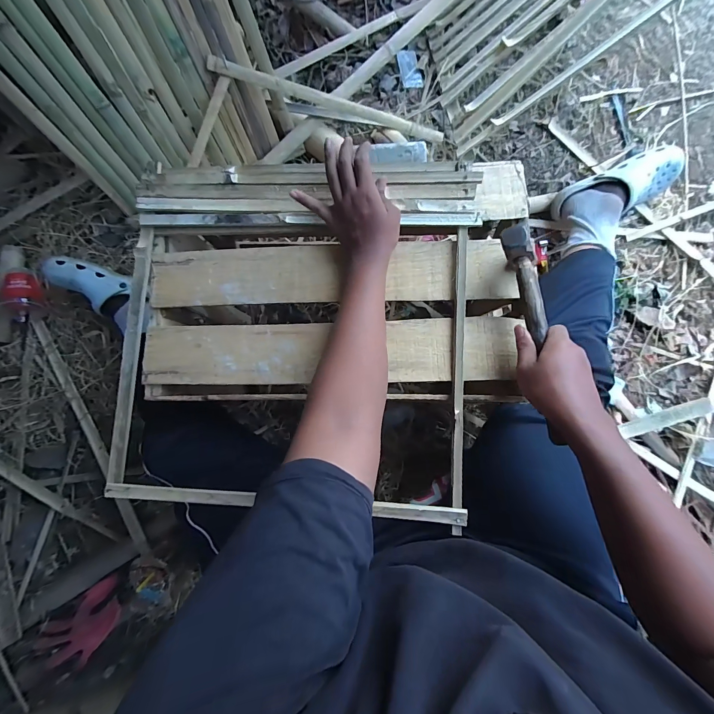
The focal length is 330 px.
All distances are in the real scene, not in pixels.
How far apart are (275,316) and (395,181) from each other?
461 millimetres

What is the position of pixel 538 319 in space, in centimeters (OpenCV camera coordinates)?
(22.8, -4.8, 42.0)

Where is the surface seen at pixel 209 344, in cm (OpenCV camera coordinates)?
(-22.8, -2.0, 51.5)

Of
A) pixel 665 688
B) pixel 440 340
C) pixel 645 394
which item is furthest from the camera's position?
pixel 645 394

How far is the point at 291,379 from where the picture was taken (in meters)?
0.496

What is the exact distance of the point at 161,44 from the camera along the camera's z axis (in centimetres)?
63.6

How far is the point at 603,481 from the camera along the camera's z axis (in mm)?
340

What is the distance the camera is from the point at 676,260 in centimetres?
81.1

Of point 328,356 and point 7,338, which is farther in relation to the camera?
point 7,338

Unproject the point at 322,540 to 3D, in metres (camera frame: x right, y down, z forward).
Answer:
(-0.025, 0.137, 0.248)

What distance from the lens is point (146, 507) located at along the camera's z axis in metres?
0.721

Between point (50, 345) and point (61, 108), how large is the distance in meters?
0.520

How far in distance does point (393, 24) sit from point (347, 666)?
1.243 meters

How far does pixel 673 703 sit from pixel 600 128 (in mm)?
1123

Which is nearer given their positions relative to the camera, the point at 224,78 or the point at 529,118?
the point at 224,78

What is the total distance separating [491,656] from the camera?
0.686 ft

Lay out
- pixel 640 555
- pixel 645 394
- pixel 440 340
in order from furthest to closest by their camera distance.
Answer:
pixel 645 394 > pixel 440 340 > pixel 640 555

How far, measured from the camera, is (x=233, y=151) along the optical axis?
0.802 metres

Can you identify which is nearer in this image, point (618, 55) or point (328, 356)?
point (328, 356)

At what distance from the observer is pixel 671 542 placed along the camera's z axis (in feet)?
1.010

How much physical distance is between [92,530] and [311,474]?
883mm

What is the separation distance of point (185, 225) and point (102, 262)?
49.5 cm

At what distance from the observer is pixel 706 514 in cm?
74.0
